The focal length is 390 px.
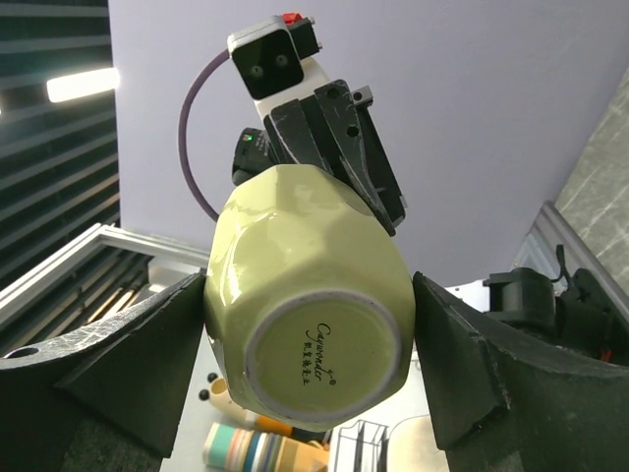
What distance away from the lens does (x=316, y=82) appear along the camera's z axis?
0.276 metres

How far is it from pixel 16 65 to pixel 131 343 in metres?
2.447

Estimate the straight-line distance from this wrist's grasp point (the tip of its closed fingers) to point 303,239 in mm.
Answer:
36

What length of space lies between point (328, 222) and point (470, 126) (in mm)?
626

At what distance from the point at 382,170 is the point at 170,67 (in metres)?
0.598

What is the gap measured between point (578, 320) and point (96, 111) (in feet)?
9.261

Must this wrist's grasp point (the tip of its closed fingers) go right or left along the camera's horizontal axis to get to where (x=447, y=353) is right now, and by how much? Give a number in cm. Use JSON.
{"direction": "right", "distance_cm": 4.0}

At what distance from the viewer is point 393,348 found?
115 millimetres

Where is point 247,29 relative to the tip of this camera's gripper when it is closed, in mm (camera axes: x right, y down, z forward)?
(-45, -158, 111)

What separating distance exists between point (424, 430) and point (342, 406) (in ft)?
5.279

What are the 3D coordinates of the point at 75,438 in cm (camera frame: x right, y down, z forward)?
(-4.7, 3.9, 7.2)

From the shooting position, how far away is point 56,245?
2438 mm

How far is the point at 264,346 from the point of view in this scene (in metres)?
0.109

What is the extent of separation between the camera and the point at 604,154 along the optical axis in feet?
1.895

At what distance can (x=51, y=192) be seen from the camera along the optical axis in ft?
7.334

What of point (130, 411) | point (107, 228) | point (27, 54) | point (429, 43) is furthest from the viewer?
point (27, 54)

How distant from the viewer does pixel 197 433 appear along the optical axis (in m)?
2.657

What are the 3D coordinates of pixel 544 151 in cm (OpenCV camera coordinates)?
(38.8, -14.3, 66.5)

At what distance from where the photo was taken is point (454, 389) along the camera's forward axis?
99 mm

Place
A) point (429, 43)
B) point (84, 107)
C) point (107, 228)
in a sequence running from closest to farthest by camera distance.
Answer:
point (429, 43)
point (107, 228)
point (84, 107)

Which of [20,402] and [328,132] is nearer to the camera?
[20,402]

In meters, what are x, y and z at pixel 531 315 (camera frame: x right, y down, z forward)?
(0.244, 0.094, 0.445)

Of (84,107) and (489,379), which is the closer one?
(489,379)

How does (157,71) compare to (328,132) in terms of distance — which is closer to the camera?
(328,132)

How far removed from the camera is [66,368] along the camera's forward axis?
0.069 metres

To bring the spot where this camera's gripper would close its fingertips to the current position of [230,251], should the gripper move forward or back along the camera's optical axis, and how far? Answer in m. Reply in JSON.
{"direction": "back", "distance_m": 0.021}

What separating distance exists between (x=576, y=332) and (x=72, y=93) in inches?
97.24
